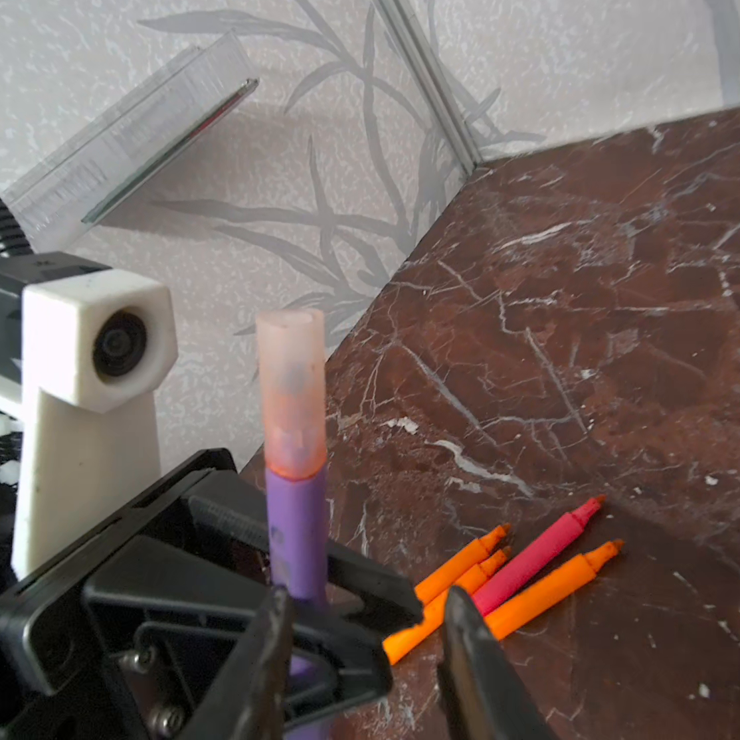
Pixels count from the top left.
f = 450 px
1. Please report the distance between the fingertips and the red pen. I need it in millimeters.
269 mm
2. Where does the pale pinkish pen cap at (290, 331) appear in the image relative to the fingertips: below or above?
above
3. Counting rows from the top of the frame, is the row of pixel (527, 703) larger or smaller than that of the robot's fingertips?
larger
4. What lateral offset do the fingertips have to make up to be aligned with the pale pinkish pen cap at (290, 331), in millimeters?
14 mm to the left
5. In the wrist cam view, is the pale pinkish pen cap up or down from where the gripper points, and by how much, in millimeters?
46 mm up
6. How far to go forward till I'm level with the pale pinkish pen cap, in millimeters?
29 mm
